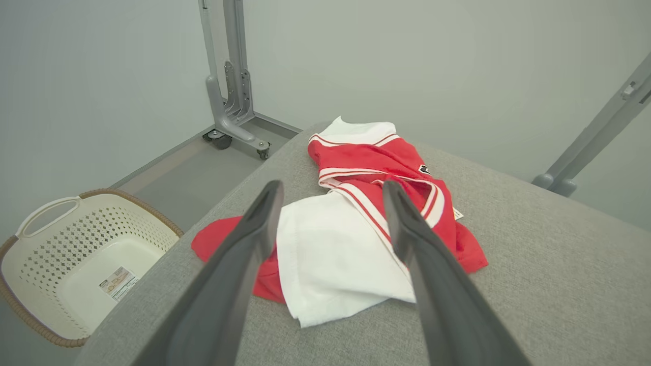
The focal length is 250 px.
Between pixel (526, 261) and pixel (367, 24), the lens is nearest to pixel (526, 261).
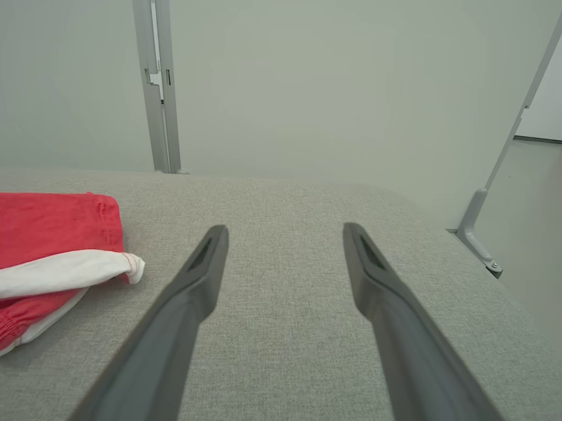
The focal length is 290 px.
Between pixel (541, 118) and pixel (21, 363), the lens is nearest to pixel (21, 363).
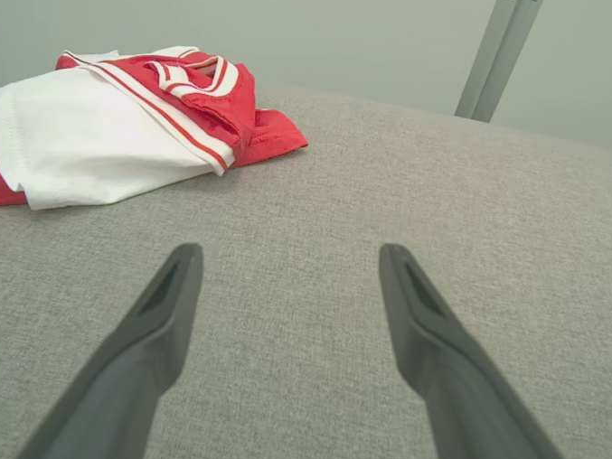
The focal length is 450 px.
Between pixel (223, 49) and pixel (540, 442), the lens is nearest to pixel (540, 442).
